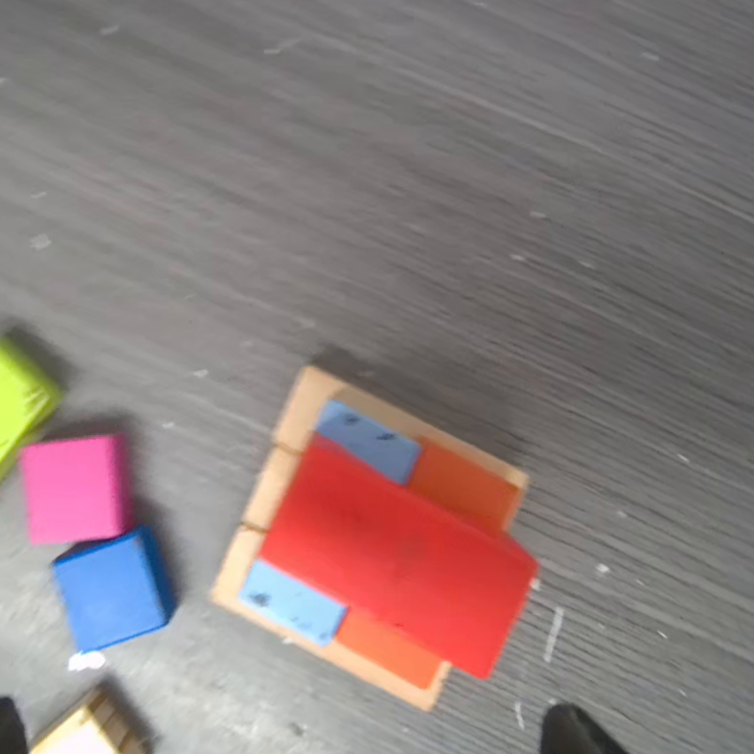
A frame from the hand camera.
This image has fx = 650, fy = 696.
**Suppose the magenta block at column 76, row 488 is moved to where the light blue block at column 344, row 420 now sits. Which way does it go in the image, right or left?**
right

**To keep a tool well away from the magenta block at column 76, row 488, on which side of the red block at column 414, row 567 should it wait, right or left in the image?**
right

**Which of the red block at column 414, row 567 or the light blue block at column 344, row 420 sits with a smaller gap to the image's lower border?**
the red block

